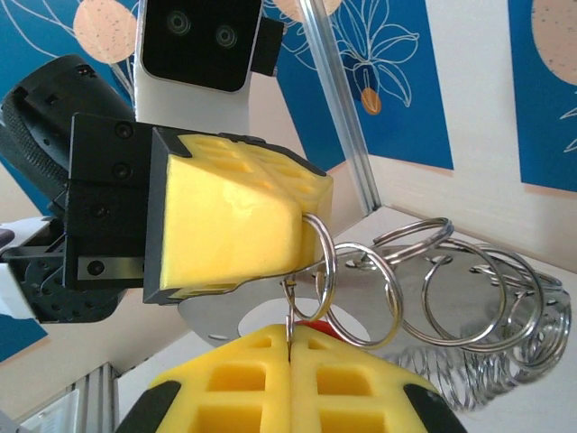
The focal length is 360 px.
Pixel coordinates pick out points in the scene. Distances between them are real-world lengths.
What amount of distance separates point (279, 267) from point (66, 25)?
69.5 cm

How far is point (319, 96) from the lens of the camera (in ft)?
2.64

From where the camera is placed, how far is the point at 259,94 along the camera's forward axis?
2.439 ft

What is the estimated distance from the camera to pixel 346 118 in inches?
32.50

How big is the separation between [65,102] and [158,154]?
0.12 m

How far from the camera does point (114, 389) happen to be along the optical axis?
677 mm

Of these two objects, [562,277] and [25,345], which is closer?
[562,277]

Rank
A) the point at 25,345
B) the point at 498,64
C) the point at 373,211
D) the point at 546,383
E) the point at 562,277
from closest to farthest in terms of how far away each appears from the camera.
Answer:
the point at 546,383 < the point at 498,64 < the point at 562,277 < the point at 25,345 < the point at 373,211

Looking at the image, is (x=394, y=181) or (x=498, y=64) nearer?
(x=498, y=64)

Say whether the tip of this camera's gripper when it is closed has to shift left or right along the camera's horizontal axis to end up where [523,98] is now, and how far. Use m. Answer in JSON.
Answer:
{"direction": "right", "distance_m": 0.322}

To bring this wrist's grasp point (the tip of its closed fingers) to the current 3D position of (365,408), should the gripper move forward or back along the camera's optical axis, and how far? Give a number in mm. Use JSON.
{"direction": "back", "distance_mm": 36}

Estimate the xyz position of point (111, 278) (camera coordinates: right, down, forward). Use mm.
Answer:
(-69, 24, 139)

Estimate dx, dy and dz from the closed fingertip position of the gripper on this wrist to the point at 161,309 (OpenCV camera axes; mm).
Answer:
(-274, 170, 676)

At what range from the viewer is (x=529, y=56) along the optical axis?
1.461 feet

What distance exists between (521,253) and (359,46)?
489mm

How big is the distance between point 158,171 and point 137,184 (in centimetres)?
3.7

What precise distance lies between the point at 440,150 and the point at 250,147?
0.62 meters

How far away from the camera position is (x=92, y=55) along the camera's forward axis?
1.974 feet

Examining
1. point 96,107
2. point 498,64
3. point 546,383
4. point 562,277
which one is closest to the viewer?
point 96,107

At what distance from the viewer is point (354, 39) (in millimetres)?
698

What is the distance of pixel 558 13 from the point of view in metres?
0.40

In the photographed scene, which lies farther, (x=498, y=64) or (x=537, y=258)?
(x=537, y=258)

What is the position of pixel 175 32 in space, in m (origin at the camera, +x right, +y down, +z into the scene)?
(-0.040, -0.067, 0.128)

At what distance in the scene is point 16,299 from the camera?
22.7 centimetres

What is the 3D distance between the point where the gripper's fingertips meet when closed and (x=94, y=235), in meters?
0.09

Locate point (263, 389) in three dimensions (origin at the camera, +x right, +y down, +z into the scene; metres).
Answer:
(-0.005, 0.035, 0.071)
